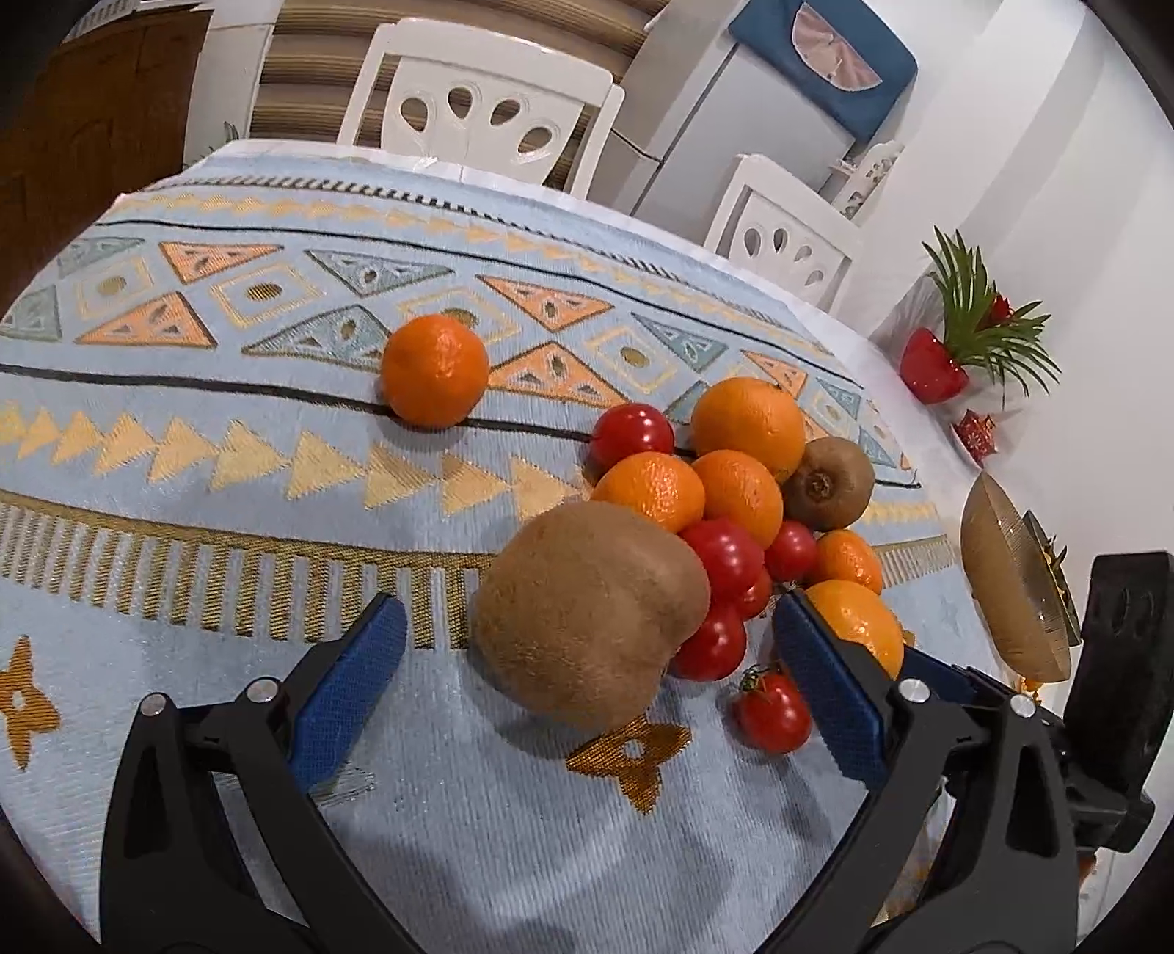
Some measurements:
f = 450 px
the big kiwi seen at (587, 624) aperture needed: 2.0 inches
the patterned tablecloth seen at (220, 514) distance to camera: 4.1 inches
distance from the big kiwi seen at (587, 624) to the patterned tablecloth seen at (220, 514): 4.5 inches
